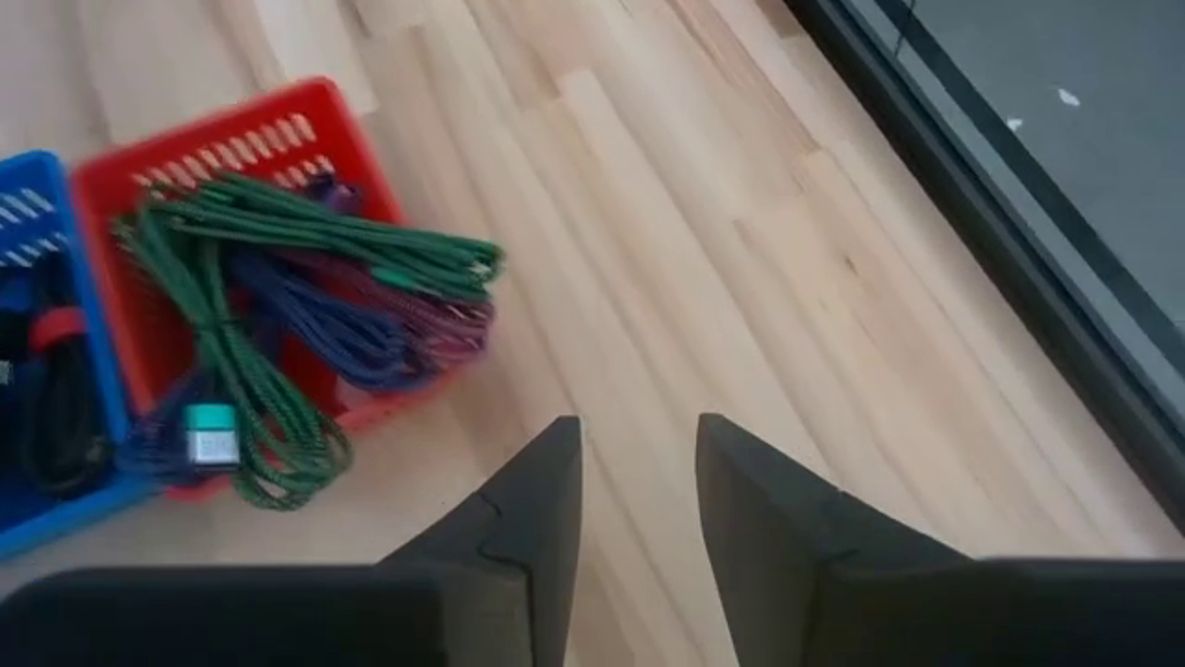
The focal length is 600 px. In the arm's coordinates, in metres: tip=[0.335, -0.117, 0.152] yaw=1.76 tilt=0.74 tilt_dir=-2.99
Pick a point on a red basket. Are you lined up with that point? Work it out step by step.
Red basket: pixel (282, 138)
Going straight down, the gripper lands at: (600, 518)
Error right in the picture ≈ -0.147 m
Error up in the picture ≈ 0.164 m
Picture right, in the arm's axes = (cos(yaw), sin(yaw)) = (cos(1.76), sin(1.76)) = (-0.188, 0.982)
Picture up, in the arm's axes = (-sin(yaw), cos(yaw)) = (-0.982, -0.188)
Move = error right · picture right + error up · picture up = -0.147 · (-0.188, 0.982) + 0.164 · (-0.982, -0.188) = (-0.133, -0.175) m
Goal = tip + move = (0.335, -0.117) + (-0.133, -0.175) = (0.202, -0.292) m
Length of the move = √((-0.133)² + (-0.175)²) = 0.220 m
Lined up (within 0.02 m)? 0.220 ≥ 0.02, so no
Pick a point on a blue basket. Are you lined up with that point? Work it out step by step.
Blue basket: pixel (39, 230)
Going straight down, the gripper lands at: (600, 518)
Error right in the picture ≈ -0.251 m
Error up in the picture ≈ 0.119 m
Picture right, in the arm's axes = (cos(yaw), sin(yaw)) = (cos(1.76), sin(1.76)) = (-0.188, 0.982)
Picture up, in the arm's axes = (-sin(yaw), cos(yaw)) = (-0.982, -0.188)
Move = error right · picture right + error up · picture up = -0.251 · (-0.188, 0.982) + 0.119 · (-0.982, -0.188) = (-0.070, -0.269) m
Goal = tip + move = (0.335, -0.117) + (-0.070, -0.269) = (0.265, -0.386) m
Length of the move = √((-0.070)² + (-0.269)²) = 0.278 m
Lined up (within 0.02 m)? 0.278 ≥ 0.02, so no
